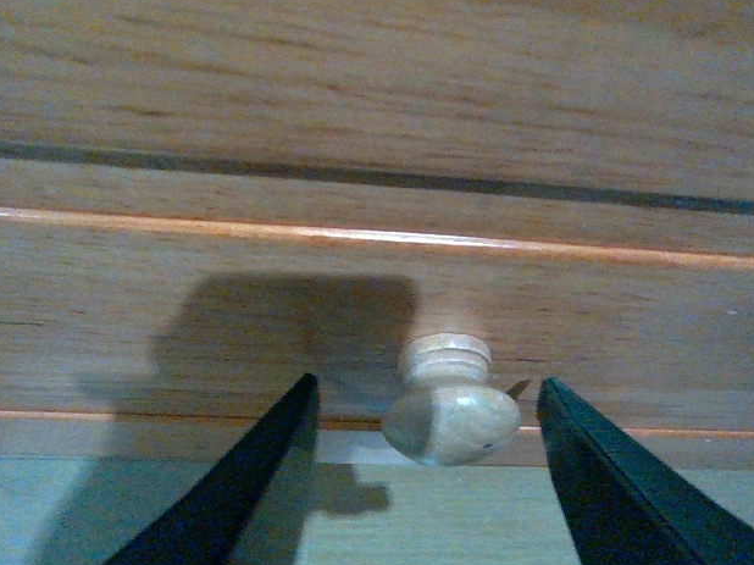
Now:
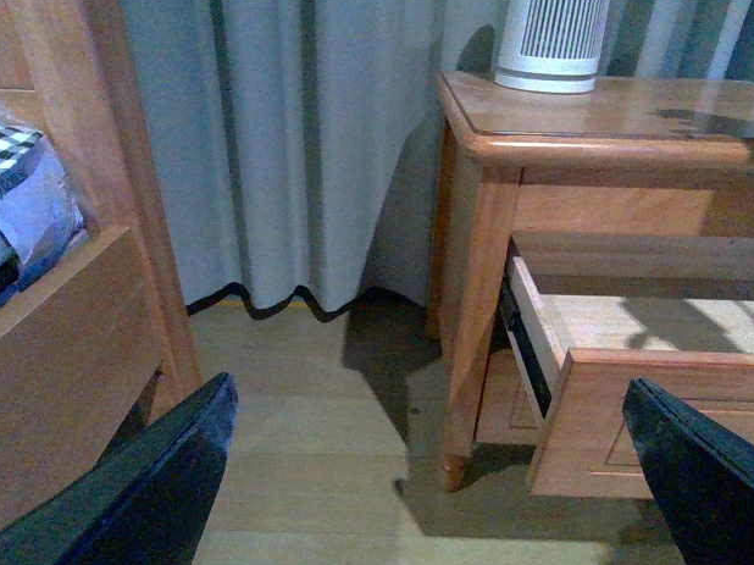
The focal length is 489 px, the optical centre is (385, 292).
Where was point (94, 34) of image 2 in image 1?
out of view
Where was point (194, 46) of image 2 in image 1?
out of view
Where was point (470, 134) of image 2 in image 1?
out of view
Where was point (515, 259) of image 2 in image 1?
out of view
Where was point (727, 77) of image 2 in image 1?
out of view
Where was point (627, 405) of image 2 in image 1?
on the gripper
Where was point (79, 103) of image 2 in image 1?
out of view
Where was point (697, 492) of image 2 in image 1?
on the gripper
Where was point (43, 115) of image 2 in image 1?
out of view
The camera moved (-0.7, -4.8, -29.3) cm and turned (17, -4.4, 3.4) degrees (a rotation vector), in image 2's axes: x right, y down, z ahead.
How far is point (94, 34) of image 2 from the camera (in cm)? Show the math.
Same point in image 1: out of view, so can't triangulate
Estimated depth ~ 39.1 cm
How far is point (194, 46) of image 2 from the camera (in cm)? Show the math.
Same point in image 1: out of view, so can't triangulate
Estimated depth ~ 75.1 cm
